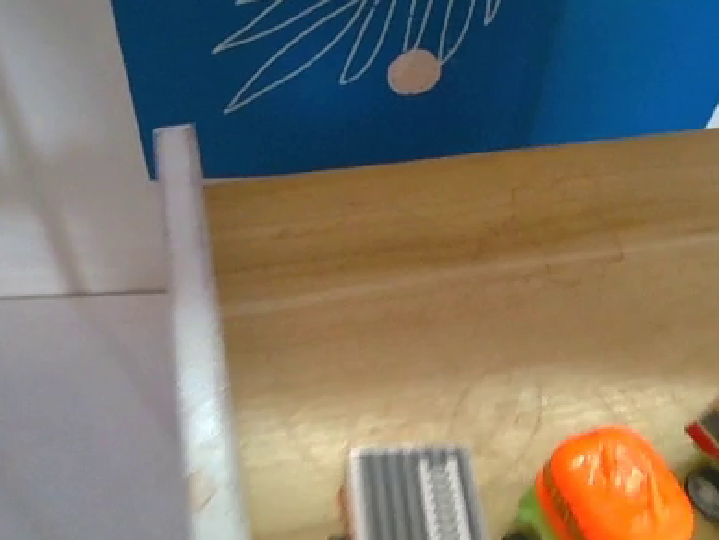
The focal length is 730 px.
Q: Looking at this photo, what's the depth of pixel (394, 441) (centimetres)? Leave out the unit.
A: 18.9
Q: Give me the depth of pixel (592, 455). [centimetres] Leave out the unit.
A: 15.1
Q: How far does the camera sit from pixel (457, 361) (centimetres)? Leave out the unit.
A: 20.7
Q: How far from the camera would you say pixel (73, 526) is (centimetres)? Leave out the unit.
A: 49.5
Q: Pixel (633, 228) — depth (centimetres)? Leave out the unit.
A: 24.7
